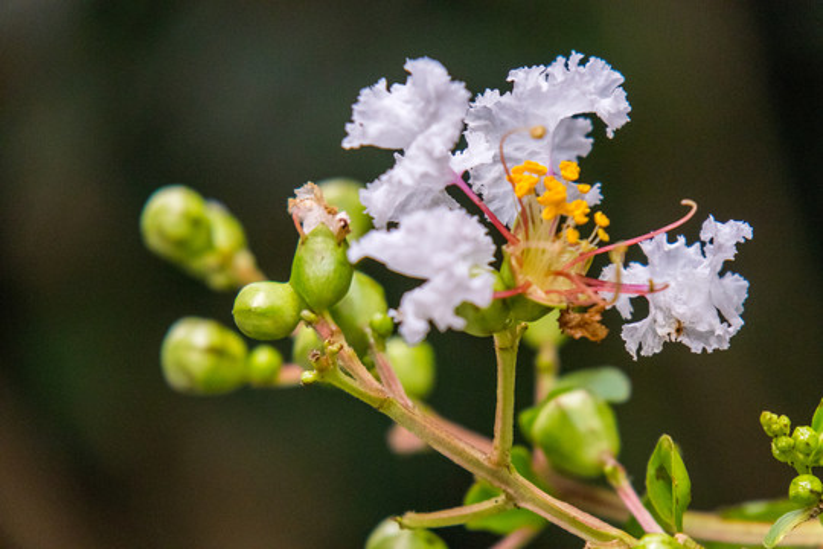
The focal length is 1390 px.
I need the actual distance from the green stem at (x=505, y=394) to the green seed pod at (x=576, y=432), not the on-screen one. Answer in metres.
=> Looks like 0.028 m.
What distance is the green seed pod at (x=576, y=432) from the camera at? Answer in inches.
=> 5.6 in from the camera.
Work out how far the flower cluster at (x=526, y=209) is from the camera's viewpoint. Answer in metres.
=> The flower cluster at (x=526, y=209) sits about 0.125 m away.
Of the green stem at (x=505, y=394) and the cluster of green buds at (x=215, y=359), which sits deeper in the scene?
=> The cluster of green buds is the farther one.
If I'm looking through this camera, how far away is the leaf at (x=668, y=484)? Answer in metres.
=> I'd estimate 0.125 m.
